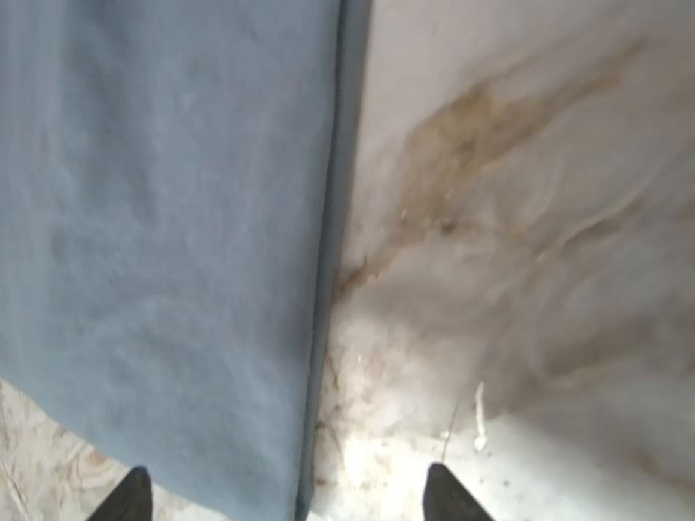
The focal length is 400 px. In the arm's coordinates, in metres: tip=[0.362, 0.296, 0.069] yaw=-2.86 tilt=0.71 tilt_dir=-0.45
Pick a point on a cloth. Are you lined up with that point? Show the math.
Cloth: at (159, 37)
Spot straight below the gripper: (356, 419)
Offset right in the picture ≈ -0.066 m
Offset up in the picture ≈ 0.123 m
Picture right, in the arm's axes = (cos(yaw), sin(yaw)) = (cos(-2.86), sin(-2.86)) = (-0.961, -0.278)
Picture up, in the arm's axes = (-sin(yaw), cos(yaw)) = (0.278, -0.961)
Move = offset right × picture right + offset up × picture up = -0.066 × (-0.961, -0.278) + 0.123 × (0.278, -0.961) = (0.098, -0.100) m
Target = tip + move = (0.362, 0.296) + (0.098, -0.100) = (0.460, 0.196) m
Length of the move = √(0.098² + (-0.100)²) = 0.140 m
Lined up (within 0.02 m)? 0.140 ≥ 0.02, so no
